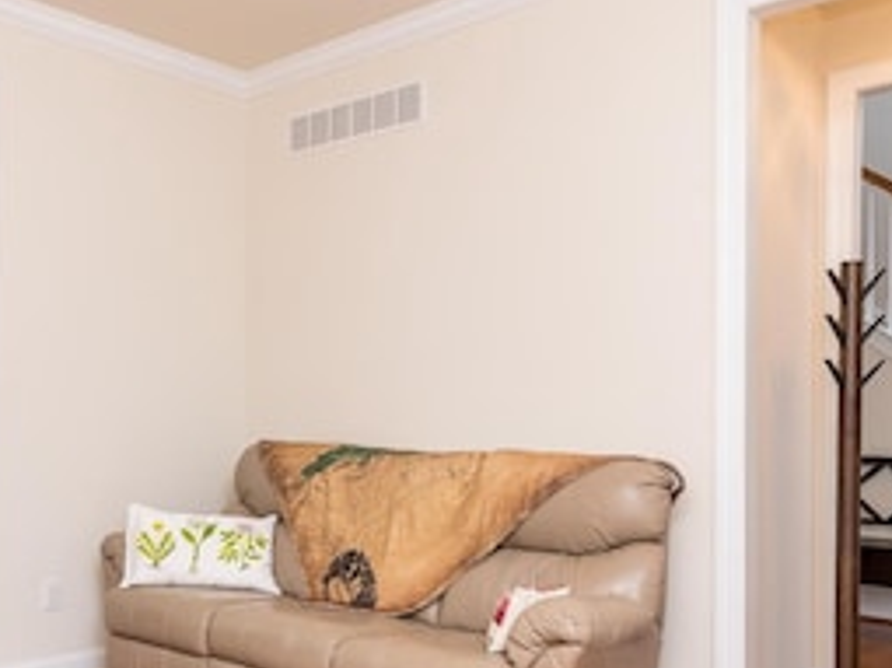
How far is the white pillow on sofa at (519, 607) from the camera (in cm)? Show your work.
Endpoints: (489, 652), (564, 586)
True size ≈ 28.2 cm
Size in pixels = √((564 − 489)² + (652 − 586)²) = 100 px
Focal length ≈ 1010 px
Distance from the camera = focal length × true size / size in pixels = 1010 × 28.2 / 100 = 284.8 cm
